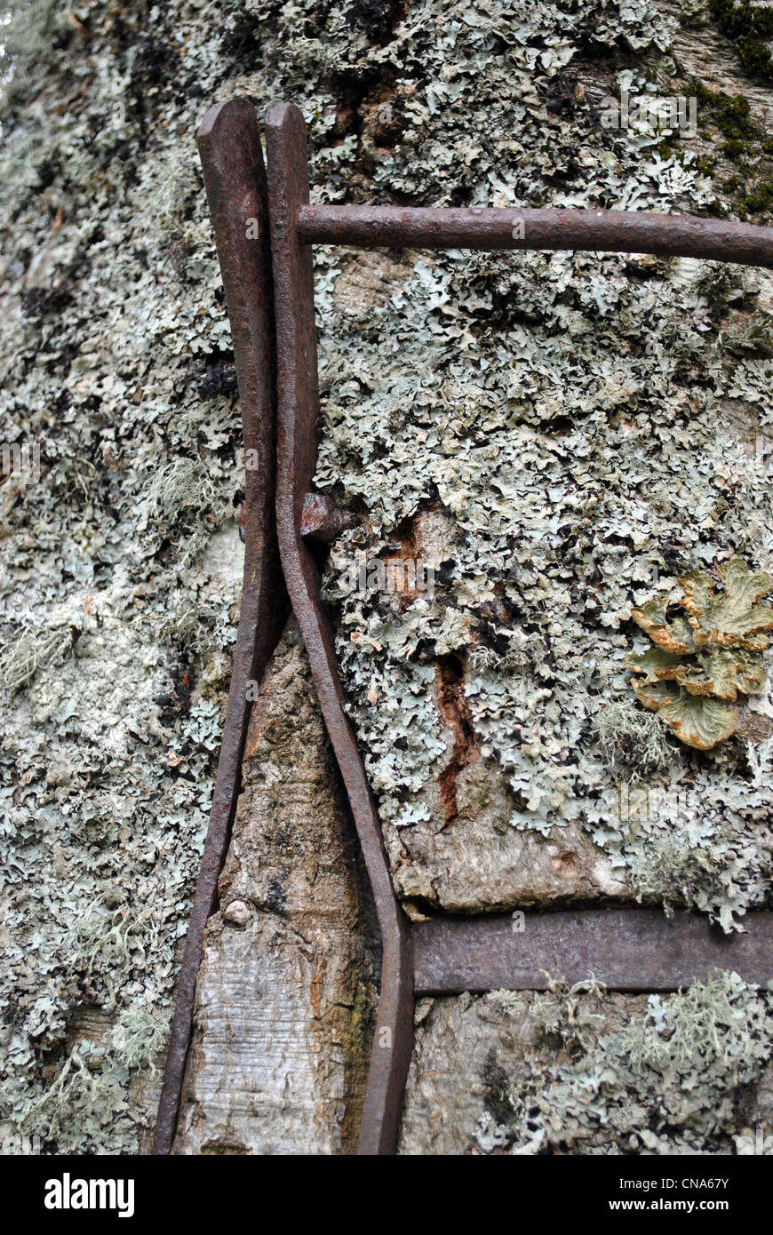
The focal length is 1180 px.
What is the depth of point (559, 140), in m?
0.35
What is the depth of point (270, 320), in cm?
32.3
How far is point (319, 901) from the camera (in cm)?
30.9
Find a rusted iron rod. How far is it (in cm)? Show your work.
Location: (265, 573)
Edge pixels: (168, 1151), (250, 107)
Size in pixels = √((250 - 168)² + (1151 - 107)²) = 1047 px
Real size ≈ 28.0 cm
Distance = focal length · real size / size in pixels = 1180 · 28.0 / 1047 = 31.6 cm
